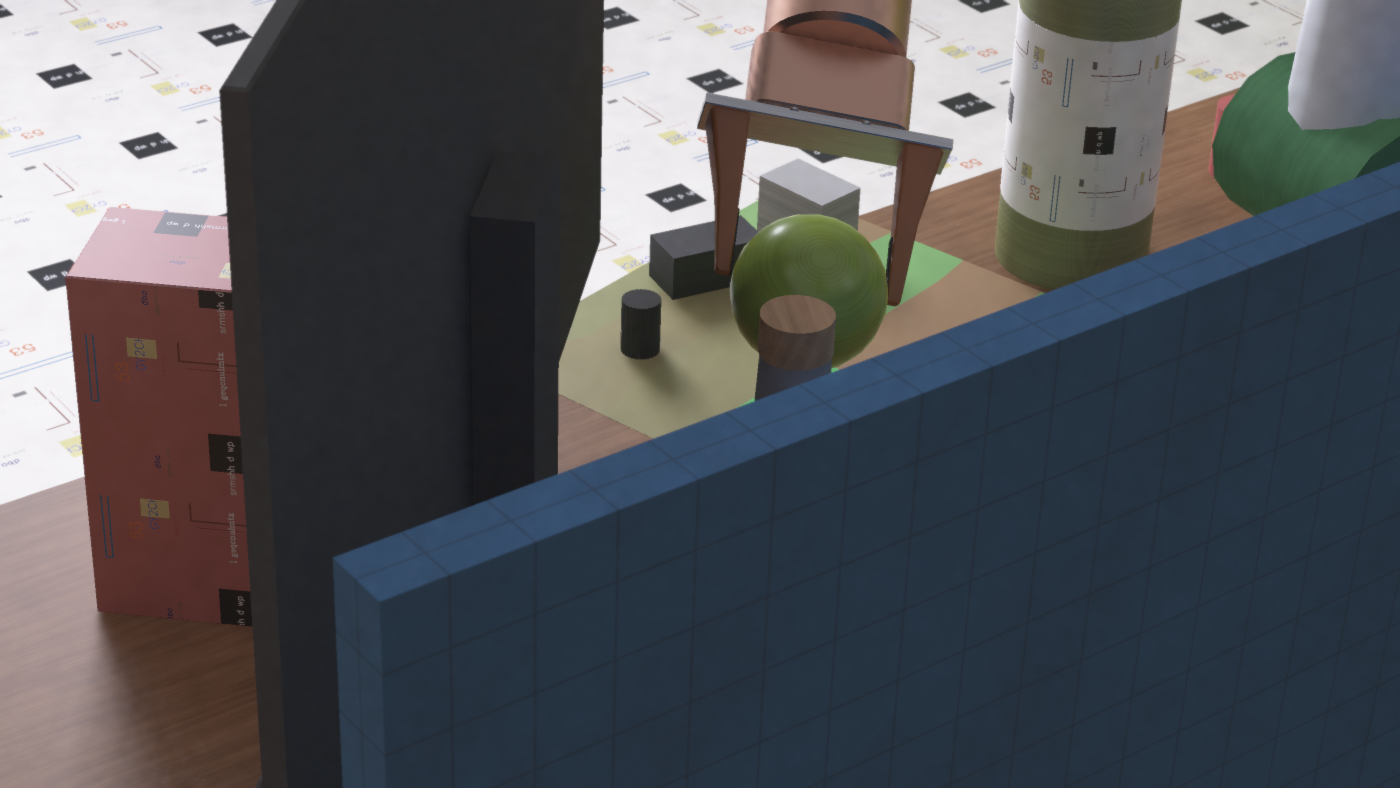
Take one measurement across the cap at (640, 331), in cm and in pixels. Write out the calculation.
Real span ≈ 3.8 cm
Endpoints: (640, 359), (641, 289)
Apparent span = √((641 − 640)² + (359 − 289)²) = 70 px
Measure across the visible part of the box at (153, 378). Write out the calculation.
Real span ≈ 19.1 cm
Endpoints: (143, 210), (169, 618)
Apparent span = √((169 − 143)² + (618 − 210)²) = 409 px
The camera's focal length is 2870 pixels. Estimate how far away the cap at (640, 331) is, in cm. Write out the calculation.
Depth = focal length × real span ÷ apparent span = 2870 × 3.8 ÷ 70 = 155.8 cm
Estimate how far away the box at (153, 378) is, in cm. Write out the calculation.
Depth = focal length × real span ÷ apparent span = 2870 × 19.1 ÷ 409 = 134.0 cm
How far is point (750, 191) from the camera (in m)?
3.660
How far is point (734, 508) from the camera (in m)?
0.681
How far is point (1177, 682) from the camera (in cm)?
83.4
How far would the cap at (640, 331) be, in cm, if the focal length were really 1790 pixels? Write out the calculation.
Depth = focal length × real span ÷ apparent span = 1790 × 3.8 ÷ 70 = 97.2 cm
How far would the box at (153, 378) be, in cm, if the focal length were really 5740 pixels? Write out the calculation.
Depth = focal length × real span ÷ apparent span = 5740 × 19.1 ÷ 409 = 268.1 cm
